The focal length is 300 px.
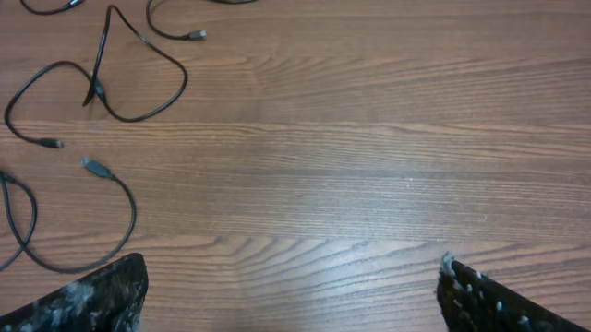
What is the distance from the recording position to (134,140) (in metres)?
0.421

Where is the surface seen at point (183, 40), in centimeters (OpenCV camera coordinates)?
(-18.7, -21.0, 49.4)

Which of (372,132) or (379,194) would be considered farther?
(372,132)

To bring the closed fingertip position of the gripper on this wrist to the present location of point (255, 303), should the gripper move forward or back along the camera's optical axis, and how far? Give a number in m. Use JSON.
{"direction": "forward", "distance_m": 0.239}

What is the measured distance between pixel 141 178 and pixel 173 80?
0.532 feet

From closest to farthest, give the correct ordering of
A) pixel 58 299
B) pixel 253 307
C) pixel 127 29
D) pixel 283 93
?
pixel 58 299
pixel 253 307
pixel 283 93
pixel 127 29

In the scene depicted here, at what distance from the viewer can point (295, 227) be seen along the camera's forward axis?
14.42 inches

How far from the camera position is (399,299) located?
1.087ft

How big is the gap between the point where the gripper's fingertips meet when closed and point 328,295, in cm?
26.7

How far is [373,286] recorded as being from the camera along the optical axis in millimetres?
337

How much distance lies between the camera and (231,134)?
420mm

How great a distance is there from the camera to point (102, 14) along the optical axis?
1.725 feet

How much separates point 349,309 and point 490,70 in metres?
0.403

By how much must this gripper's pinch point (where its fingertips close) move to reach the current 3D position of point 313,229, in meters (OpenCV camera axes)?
(0.022, 0.042, 0.269)

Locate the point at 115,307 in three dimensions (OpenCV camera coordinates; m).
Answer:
(-0.049, 0.038, 0.081)

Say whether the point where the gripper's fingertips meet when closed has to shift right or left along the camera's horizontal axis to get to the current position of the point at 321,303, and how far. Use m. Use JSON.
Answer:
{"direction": "right", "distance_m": 0.029}

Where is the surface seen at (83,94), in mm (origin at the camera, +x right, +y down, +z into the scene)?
(-327, -111, 457)

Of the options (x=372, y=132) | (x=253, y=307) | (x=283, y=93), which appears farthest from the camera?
(x=283, y=93)

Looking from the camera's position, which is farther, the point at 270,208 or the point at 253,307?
the point at 270,208

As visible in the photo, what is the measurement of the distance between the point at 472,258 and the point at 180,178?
0.373 meters

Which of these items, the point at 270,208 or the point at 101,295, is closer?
the point at 101,295

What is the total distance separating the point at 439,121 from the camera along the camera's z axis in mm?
418

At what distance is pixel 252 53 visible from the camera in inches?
18.79

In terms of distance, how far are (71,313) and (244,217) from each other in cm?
31.0

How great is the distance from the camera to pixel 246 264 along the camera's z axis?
35.1 centimetres

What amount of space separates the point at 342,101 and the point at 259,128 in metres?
0.125

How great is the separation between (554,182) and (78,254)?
0.602m
